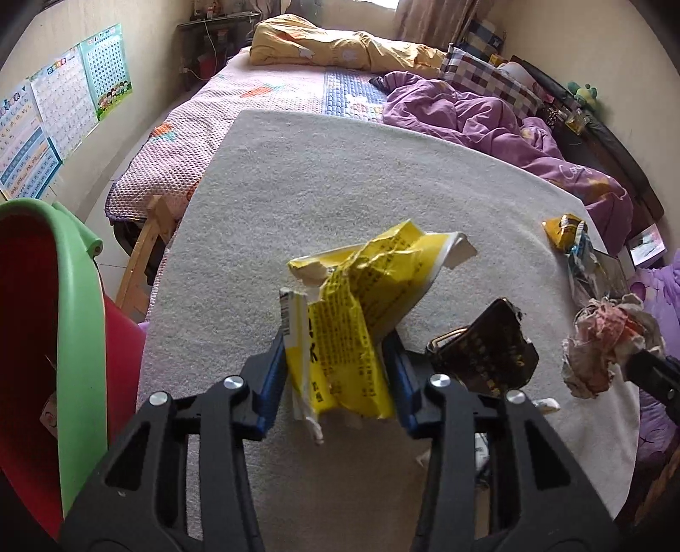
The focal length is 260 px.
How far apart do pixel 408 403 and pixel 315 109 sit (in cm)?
104.3

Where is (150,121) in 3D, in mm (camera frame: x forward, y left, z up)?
(1413, 1473, 1133)

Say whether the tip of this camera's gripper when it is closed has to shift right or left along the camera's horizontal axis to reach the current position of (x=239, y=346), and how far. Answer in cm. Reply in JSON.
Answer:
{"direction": "left", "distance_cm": 5.0}

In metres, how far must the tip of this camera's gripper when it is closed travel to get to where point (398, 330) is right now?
0.04

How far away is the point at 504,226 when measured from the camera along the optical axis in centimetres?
20.4

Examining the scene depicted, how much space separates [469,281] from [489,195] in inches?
4.61

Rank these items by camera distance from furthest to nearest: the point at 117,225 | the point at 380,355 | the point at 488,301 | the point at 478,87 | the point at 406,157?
the point at 478,87 > the point at 117,225 > the point at 406,157 > the point at 488,301 > the point at 380,355

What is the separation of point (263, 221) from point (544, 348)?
22.8cm

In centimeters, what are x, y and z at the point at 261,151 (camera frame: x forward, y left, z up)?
(19.6, 6.4, 9.5)

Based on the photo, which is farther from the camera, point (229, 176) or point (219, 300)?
point (229, 176)

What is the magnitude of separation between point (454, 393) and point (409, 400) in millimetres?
14

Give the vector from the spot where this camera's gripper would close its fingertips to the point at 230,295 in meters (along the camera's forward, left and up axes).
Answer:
(0.003, 0.059, 0.019)

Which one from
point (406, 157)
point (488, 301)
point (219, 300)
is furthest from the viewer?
point (406, 157)

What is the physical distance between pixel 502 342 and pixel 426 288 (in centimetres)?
5.6

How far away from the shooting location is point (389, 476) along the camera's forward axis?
0.323ft

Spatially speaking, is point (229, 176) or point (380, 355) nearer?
point (380, 355)

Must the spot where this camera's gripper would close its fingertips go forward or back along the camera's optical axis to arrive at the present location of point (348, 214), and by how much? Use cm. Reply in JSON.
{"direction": "forward", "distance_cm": 4.5}

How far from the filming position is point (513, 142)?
2.166 feet

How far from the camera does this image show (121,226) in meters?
0.54

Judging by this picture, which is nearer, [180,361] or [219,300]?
[180,361]

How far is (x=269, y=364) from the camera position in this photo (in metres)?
0.09

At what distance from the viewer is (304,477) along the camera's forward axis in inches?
3.69

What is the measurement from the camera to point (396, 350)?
0.311 ft

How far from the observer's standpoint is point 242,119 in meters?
0.22

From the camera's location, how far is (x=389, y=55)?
1.11m

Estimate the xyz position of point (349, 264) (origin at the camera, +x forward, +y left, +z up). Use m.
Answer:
(0.100, -0.004, 0.001)

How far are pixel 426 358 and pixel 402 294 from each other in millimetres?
26
